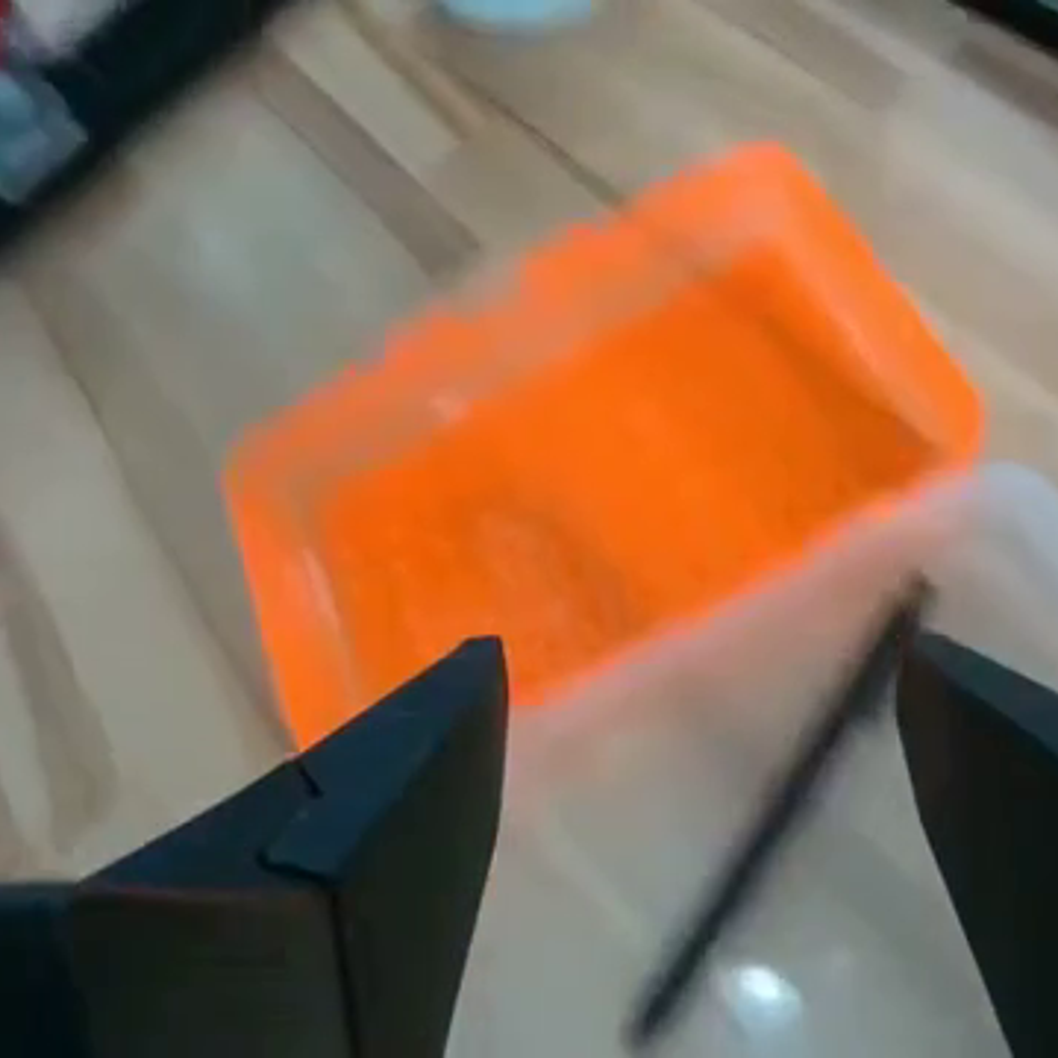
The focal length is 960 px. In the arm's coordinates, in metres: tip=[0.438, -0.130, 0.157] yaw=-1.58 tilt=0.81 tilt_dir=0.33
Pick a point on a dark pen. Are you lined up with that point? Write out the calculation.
Dark pen: at (786, 792)
Spot straight below the gripper: (875, 818)
Gap right in the picture ~ -0.023 m
Gap up in the picture ~ 0.008 m
Picture right, in the arm's axes = (cos(yaw), sin(yaw)) = (cos(-1.58), sin(-1.58)) = (-0.009, -1.000)
Picture up, in the arm's axes = (-sin(yaw), cos(yaw)) = (1.000, -0.009)
Move = gap right * picture right + gap up * picture up = -0.023 * (-0.009, -1.000) + 0.008 * (1.000, -0.009) = (0.008, 0.023) m
Target = tip + move = (0.438, -0.130) + (0.008, 0.023) = (0.446, -0.107) m
Distance to move = sqrt(0.008**2 + 0.023**2) = 0.024 m
Lined up (within 0.02 m)? 0.024 >= 0.02, so no
